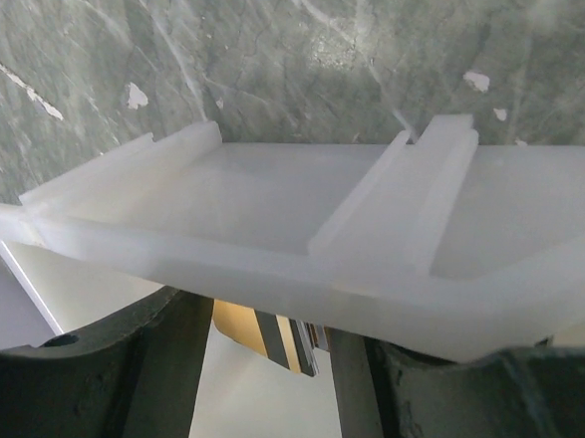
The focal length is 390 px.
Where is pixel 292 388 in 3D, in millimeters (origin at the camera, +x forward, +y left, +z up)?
(162, 0, -71)

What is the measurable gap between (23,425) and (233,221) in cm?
5.6

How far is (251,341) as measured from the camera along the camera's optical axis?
16.0 cm

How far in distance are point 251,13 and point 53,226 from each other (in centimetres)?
8.7

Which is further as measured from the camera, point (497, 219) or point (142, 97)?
point (142, 97)

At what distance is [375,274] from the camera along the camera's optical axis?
0.060 m

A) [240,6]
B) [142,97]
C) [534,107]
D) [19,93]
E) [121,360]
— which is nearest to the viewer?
[121,360]

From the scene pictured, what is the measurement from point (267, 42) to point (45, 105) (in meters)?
0.150

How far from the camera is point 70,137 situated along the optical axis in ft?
0.698

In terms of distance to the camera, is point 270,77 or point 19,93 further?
point 19,93

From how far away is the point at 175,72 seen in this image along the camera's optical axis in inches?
5.99

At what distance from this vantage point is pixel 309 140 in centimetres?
13.9

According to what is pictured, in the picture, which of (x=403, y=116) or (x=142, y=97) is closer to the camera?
(x=403, y=116)

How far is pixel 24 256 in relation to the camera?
0.382ft

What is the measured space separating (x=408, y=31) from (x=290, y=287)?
8.1cm

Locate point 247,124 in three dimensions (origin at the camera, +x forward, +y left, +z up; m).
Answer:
(0.148, 0.017, 0.036)

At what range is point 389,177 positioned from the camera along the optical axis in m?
0.089

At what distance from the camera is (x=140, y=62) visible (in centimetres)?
15.9

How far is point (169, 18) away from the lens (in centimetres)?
14.0

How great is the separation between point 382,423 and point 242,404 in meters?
0.105

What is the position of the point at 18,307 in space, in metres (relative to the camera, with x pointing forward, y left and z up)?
(0.416, 0.300, -0.097)

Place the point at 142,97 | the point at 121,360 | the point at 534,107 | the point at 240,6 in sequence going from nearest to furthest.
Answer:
the point at 121,360
the point at 534,107
the point at 240,6
the point at 142,97

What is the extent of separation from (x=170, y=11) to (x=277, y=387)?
0.152 meters
